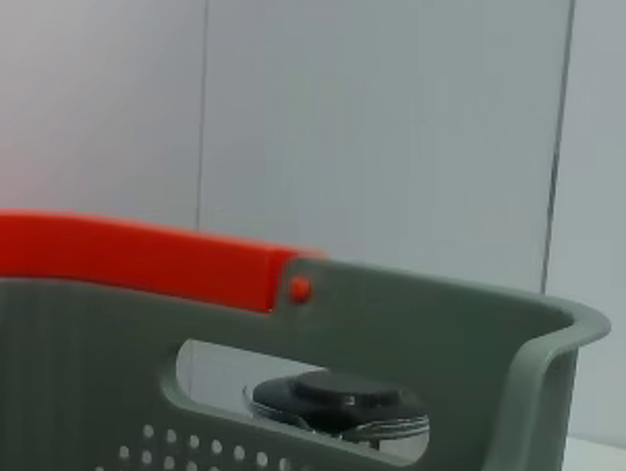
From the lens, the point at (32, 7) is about 19.3 inches away.
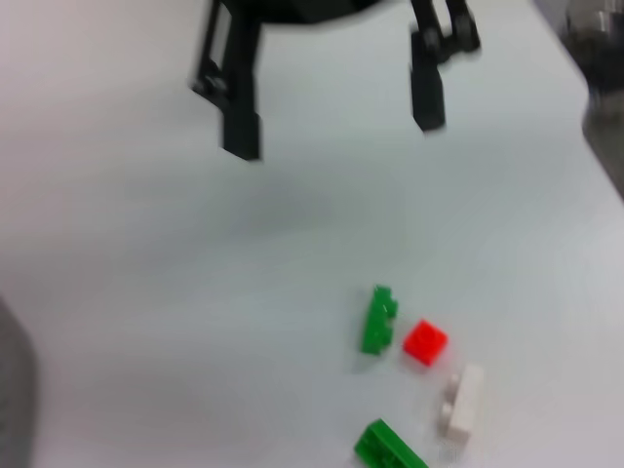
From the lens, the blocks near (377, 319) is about 11.2 inches away.
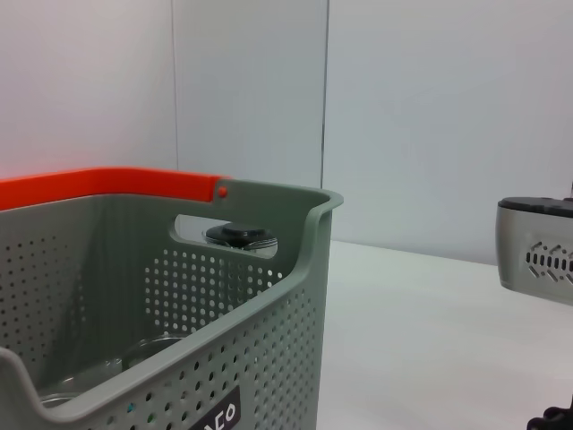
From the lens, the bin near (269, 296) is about 11.6 inches away.
